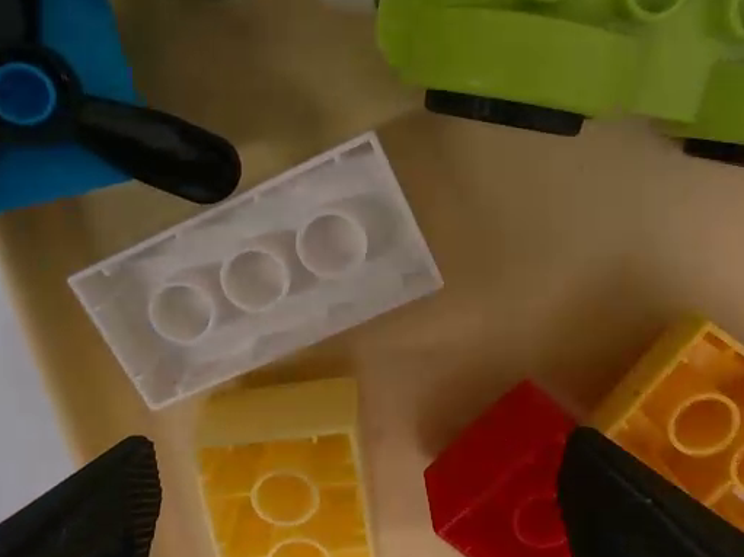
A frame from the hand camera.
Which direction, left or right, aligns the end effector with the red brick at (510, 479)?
right
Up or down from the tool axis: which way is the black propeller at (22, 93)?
Up
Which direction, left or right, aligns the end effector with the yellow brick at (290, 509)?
left
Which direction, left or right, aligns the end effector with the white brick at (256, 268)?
left
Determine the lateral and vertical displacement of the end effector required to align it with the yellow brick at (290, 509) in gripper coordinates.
Left: 1.4 cm / down: 2.6 cm
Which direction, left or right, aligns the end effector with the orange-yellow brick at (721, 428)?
right
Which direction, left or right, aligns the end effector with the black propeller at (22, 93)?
left
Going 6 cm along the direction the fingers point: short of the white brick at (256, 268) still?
No
